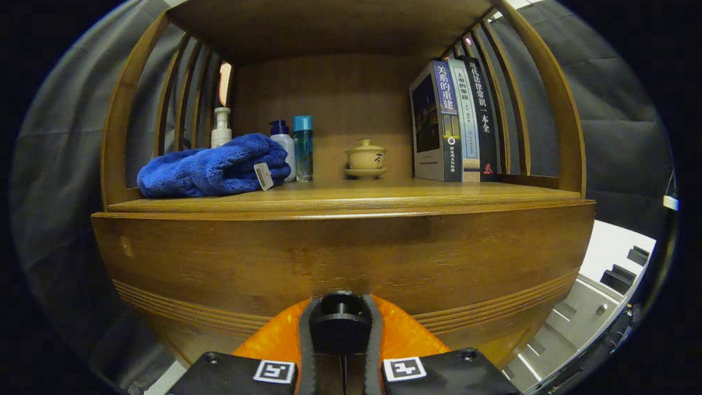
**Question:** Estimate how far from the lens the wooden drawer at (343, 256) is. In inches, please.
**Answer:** 7 in.

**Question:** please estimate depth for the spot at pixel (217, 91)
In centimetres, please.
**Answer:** 42 cm.

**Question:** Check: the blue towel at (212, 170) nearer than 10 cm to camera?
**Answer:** No.

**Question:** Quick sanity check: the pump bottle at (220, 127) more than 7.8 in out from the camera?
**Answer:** Yes.

